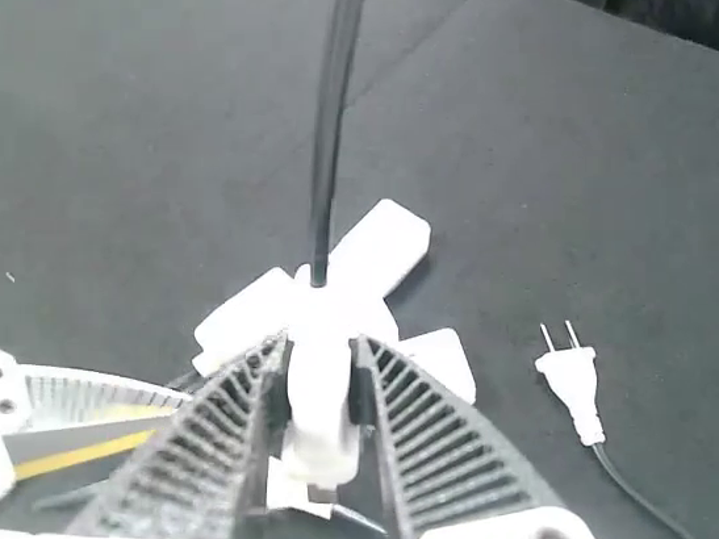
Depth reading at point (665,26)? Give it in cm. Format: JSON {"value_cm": 55.6}
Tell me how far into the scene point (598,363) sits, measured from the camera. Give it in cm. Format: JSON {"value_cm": 26.7}
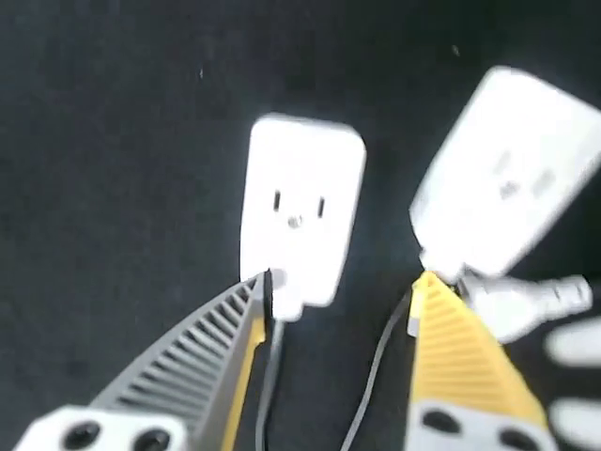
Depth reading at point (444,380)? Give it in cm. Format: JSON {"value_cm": 8.7}
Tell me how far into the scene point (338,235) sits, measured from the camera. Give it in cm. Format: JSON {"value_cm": 12.6}
